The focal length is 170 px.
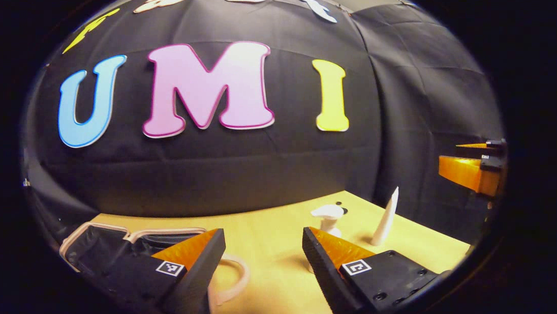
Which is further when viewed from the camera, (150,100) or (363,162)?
(363,162)

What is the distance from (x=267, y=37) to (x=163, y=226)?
30.57 inches

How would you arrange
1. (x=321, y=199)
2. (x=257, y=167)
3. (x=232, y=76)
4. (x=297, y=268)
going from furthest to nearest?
(x=321, y=199)
(x=257, y=167)
(x=232, y=76)
(x=297, y=268)

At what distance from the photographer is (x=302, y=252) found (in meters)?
0.329

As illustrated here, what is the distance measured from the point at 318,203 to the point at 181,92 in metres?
0.598

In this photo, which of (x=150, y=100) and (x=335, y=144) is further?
(x=335, y=144)

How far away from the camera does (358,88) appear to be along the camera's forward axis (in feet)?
1.818

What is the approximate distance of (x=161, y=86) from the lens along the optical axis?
0.988 ft

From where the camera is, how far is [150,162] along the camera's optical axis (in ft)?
1.107

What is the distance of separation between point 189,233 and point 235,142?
29.1 centimetres

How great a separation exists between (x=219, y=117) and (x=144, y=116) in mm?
210

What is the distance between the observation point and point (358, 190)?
2.141ft

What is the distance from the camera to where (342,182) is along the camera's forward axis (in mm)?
610

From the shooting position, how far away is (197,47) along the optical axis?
12.55 inches

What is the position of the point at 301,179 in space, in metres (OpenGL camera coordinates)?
(0.078, -0.086, -0.533)

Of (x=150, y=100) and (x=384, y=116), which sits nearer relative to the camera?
(x=150, y=100)

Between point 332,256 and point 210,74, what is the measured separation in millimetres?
462

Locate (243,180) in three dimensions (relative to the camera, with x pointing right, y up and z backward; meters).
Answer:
(-0.101, -0.078, -0.461)

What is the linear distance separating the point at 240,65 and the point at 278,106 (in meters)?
0.172

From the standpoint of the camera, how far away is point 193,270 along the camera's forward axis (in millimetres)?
61

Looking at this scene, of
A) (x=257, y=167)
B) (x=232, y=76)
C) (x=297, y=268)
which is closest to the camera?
(x=297, y=268)

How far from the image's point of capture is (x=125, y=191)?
0.330m

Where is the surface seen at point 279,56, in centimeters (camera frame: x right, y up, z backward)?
(1.2, 34.6, -41.0)
